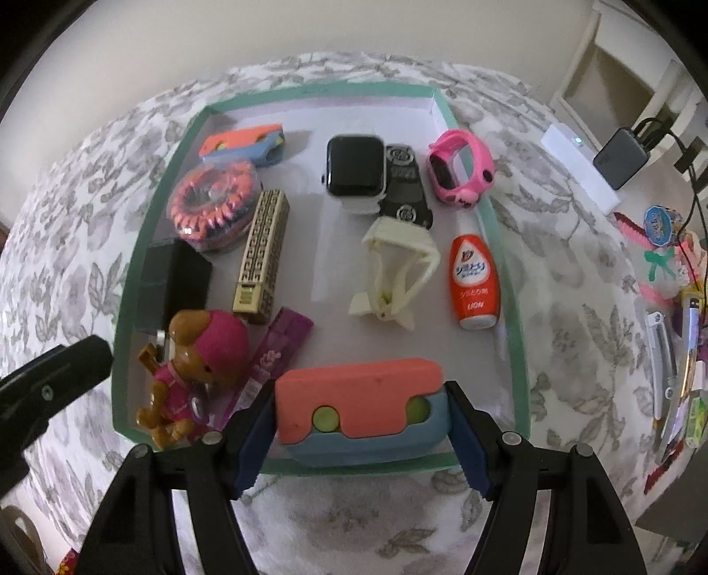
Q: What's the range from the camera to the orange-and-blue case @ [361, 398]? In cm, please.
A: 11.1
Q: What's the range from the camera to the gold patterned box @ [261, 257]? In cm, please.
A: 14.0
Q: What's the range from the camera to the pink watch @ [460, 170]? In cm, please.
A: 17.5
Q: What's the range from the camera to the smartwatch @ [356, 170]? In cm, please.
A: 13.4
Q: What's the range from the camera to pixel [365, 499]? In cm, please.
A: 12.5
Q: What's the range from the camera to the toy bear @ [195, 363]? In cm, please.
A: 10.8
